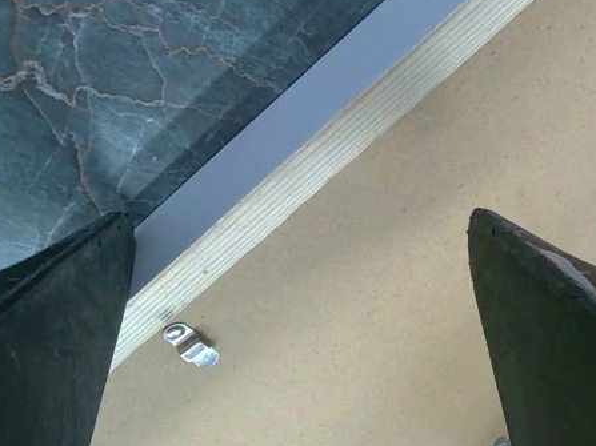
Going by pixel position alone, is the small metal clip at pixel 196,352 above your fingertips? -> no
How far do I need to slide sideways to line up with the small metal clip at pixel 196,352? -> 0.032 m left
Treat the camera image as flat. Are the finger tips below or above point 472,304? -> above
